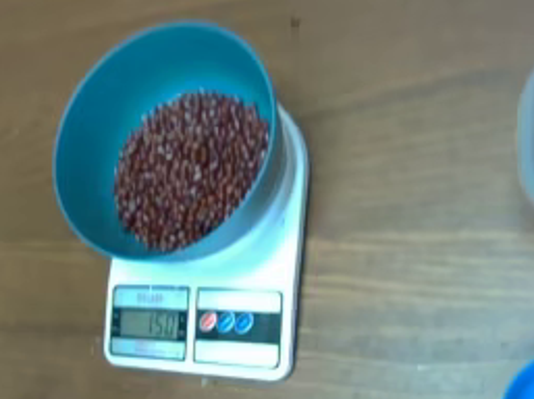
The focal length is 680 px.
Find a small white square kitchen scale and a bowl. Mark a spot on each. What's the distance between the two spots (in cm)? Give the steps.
Small white square kitchen scale: at (202, 312), depth ≈ 49.8 cm
Bowl: at (188, 55), depth ≈ 47.6 cm
Difference in the image plane ≈ 18.3 cm
Depth difference = 49.8 - 47.6 = 2.2 cm
Distance = sqrt(difference in the image plane^2 + depth difference^2) = sqrt(18.3^2 + 2.2^2) = 18.4 cm
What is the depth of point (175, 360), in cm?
50.4
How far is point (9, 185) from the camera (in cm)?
63.0
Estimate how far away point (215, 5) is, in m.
0.57
